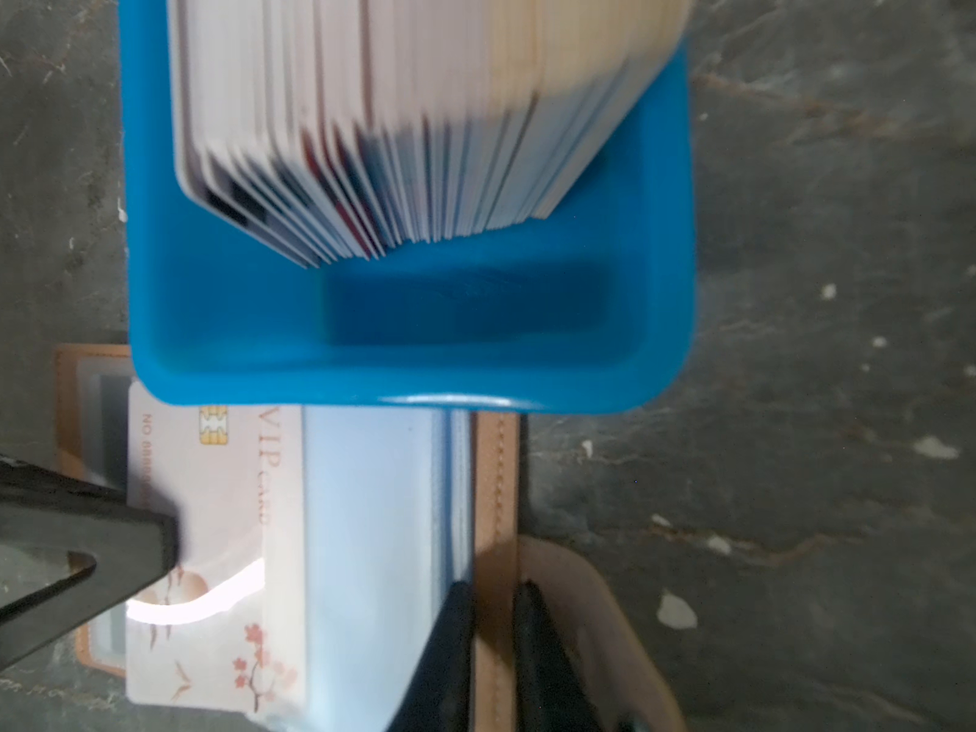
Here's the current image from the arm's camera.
Tell me whether the stacked credit cards at (379, 127) sits left of the fingers. Write 1 for yes and 0 for no. Answer: 1
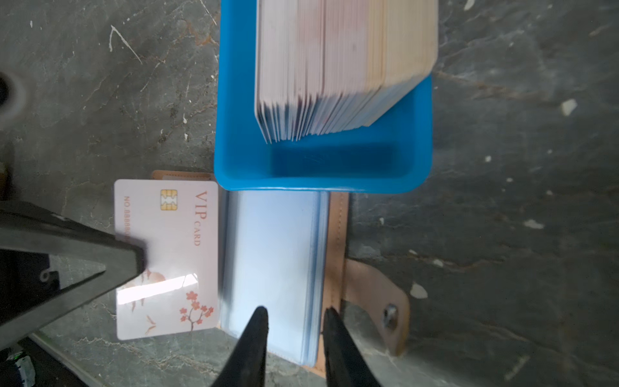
Tell me whether the pale pink credit card at (168, 258) sits left of the fingers. Write 1 for yes and 0 for no. Answer: 1
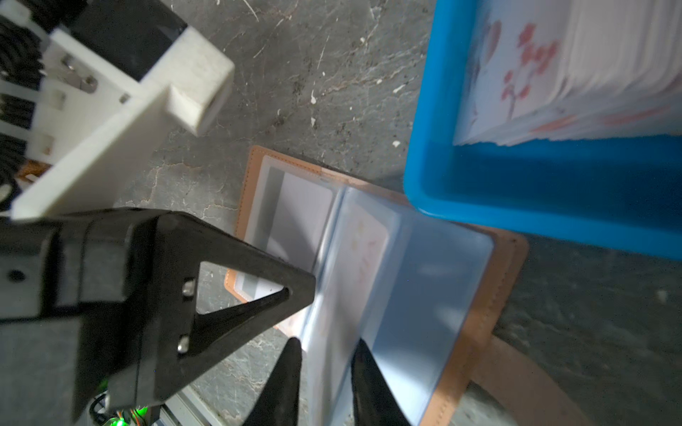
Tell me whether the open holder at (480, 313) sits left of the fingers. Write 1 for yes and 0 for no. Answer: 0
